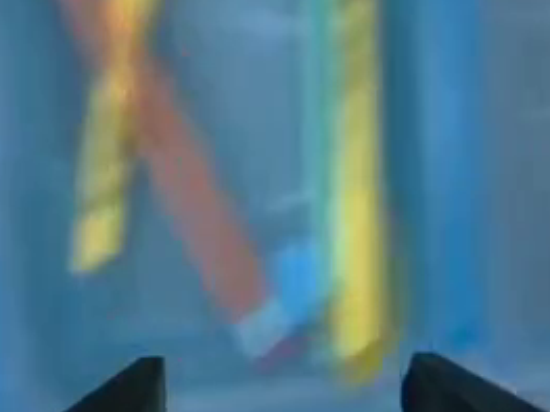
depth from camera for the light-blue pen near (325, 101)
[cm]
21.8 cm
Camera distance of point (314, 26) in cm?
21.9 cm
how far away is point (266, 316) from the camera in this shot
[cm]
22.0 cm
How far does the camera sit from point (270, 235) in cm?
21.9 cm
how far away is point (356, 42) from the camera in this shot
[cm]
21.6 cm
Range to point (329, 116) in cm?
21.7 cm
